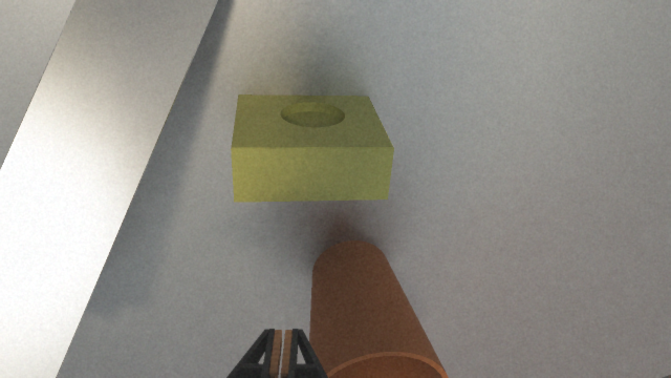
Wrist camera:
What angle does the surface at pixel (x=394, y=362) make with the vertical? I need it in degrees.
About 7°

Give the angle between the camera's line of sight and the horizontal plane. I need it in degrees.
About 58°

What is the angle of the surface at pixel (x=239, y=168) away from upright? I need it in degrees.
About 90°

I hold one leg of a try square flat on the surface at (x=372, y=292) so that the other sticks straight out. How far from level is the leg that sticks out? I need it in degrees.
About 6°

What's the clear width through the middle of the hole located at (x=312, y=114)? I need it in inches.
About 1.3 inches

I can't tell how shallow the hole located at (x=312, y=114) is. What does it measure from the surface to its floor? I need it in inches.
About 0.2 inches

